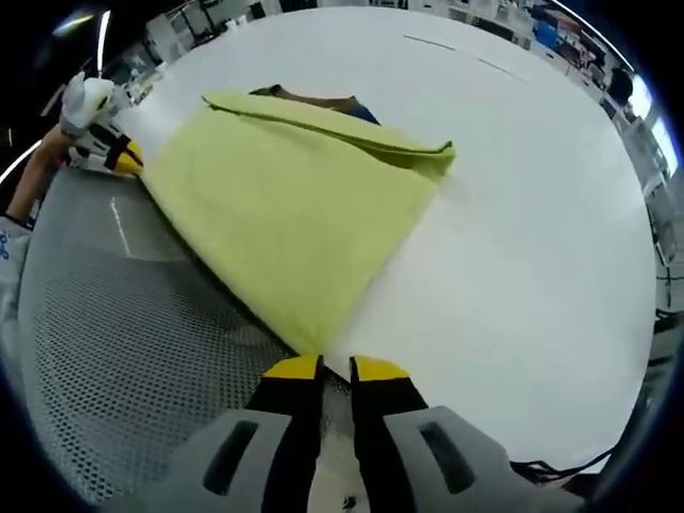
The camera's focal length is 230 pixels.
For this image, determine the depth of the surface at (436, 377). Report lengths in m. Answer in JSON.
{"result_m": 0.117}
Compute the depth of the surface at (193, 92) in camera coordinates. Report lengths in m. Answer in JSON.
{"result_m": 0.331}
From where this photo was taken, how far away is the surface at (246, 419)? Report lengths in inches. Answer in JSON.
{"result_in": 2.1}
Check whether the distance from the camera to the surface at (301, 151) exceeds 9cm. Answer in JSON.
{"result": true}
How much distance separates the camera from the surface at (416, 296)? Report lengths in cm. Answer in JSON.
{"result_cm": 13.6}
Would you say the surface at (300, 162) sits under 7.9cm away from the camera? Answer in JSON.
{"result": false}
